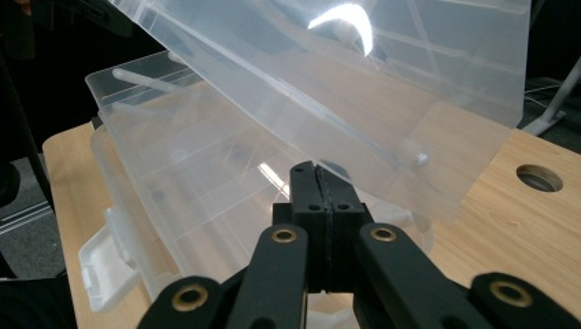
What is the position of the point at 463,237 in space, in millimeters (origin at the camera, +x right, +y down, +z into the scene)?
(188, 80, 321)

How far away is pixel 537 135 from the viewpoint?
1373 mm

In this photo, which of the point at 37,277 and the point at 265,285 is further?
the point at 37,277

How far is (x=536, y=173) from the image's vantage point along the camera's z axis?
391mm

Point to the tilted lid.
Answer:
(382, 88)

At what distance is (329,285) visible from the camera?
8.0cm

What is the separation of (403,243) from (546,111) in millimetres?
1829

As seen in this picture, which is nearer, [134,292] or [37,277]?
[134,292]

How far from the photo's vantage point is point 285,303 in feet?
0.16

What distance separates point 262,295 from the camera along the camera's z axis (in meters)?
0.05

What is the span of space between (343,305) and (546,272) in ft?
0.66

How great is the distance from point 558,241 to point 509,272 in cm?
7.5

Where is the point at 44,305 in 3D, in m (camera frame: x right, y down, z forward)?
(-0.259, 0.148, 0.312)

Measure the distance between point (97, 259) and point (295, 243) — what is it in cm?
25.4

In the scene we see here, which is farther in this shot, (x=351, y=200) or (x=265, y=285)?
(x=351, y=200)

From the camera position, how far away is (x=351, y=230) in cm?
7.8

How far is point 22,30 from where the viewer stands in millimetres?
279

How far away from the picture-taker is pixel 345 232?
0.08m
